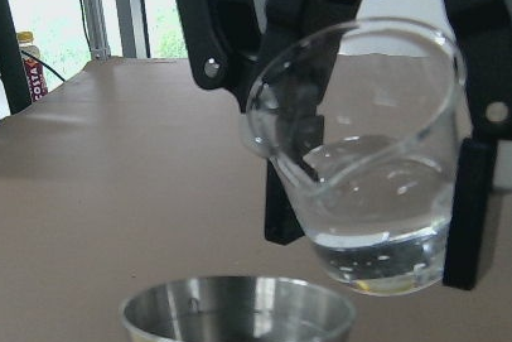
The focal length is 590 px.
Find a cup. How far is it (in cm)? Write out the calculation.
Position in the image: (352, 111)
Edges: (337, 279), (363, 19)
Size in the image = sqrt((363 - 337)^2 + (279 - 19)^2) = 261 px
Actual size ≈ 6.5 cm
Distance from the camera = focal length * actual size / size in the image = 590 * 6.5 / 261 = 14.7 cm
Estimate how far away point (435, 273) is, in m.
0.148
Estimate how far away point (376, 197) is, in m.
0.135
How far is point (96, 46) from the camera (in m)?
1.206
